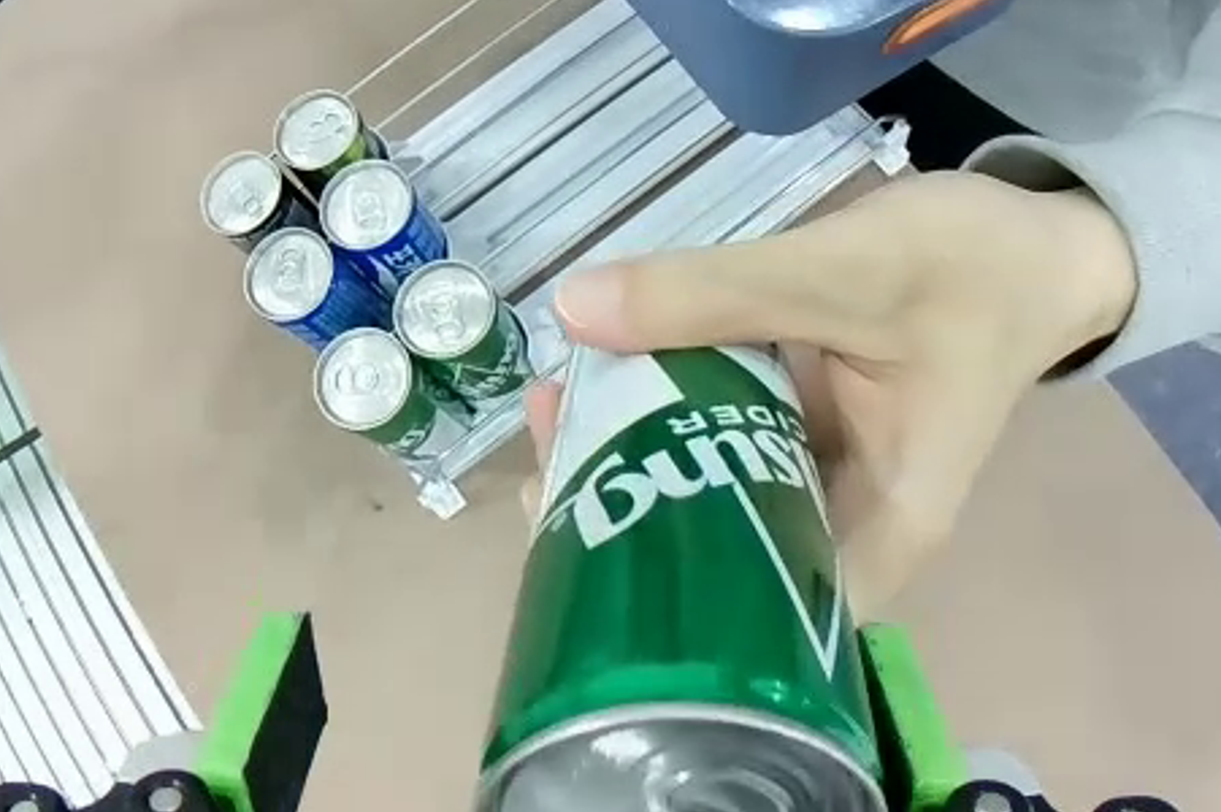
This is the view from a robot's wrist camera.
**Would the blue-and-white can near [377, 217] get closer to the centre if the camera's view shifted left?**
Yes.

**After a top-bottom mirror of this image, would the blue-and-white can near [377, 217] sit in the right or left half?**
Left.

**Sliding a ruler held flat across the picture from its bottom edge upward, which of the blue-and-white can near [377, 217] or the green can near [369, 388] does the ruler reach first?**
The green can.

